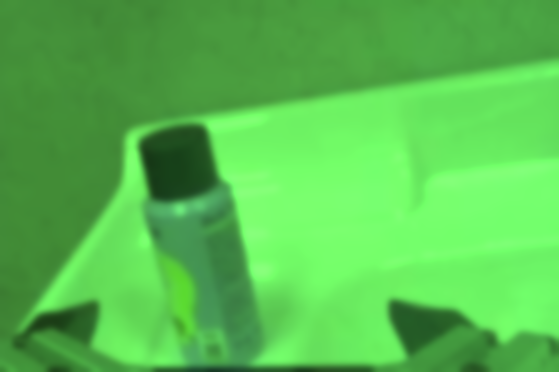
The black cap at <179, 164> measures 3.1 cm across.
